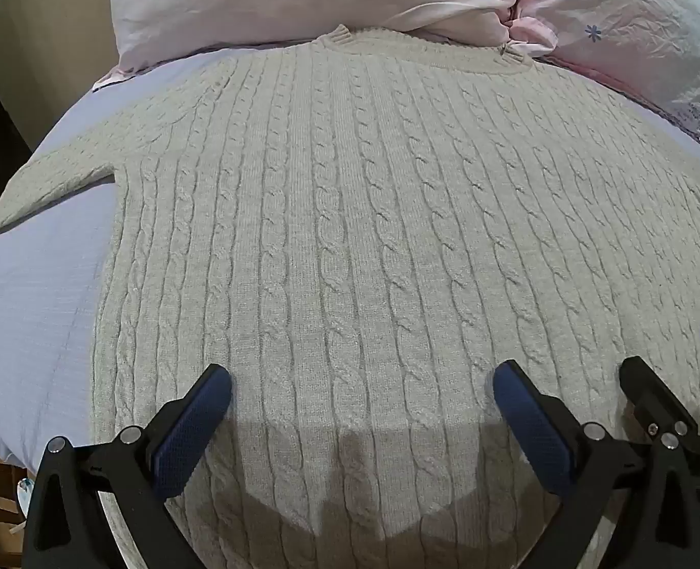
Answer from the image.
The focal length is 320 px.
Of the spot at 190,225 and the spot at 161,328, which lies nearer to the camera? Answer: The spot at 161,328
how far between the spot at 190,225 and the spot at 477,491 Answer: 17.0 centimeters
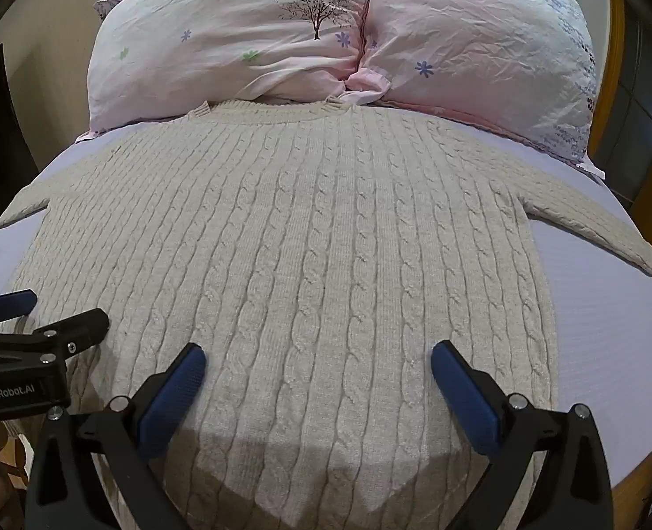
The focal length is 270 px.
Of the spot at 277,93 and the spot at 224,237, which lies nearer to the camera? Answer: The spot at 224,237
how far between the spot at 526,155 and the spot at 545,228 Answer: 17.1 centimeters
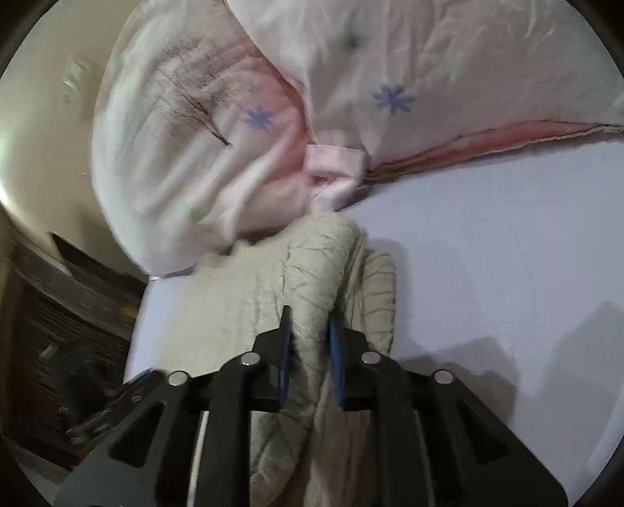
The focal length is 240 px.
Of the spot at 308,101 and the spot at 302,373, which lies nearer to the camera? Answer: The spot at 302,373
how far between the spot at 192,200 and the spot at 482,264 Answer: 26.9 centimeters
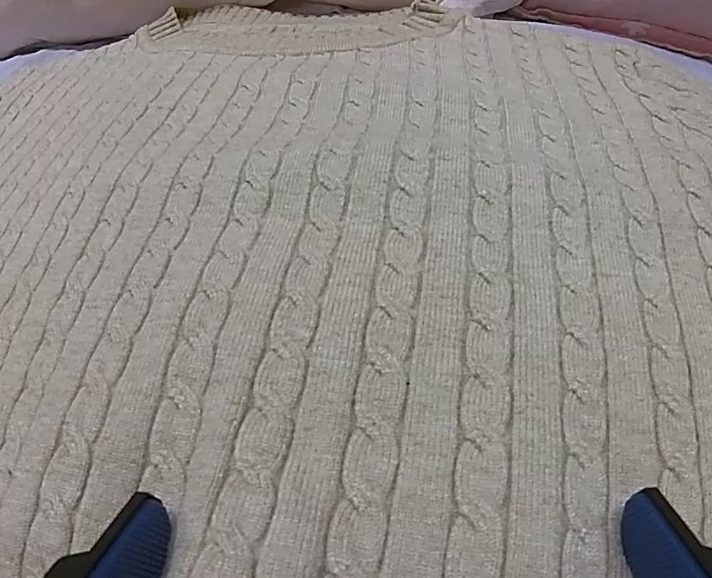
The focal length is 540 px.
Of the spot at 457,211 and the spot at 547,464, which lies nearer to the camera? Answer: The spot at 547,464
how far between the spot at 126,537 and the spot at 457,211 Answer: 15.0 centimeters
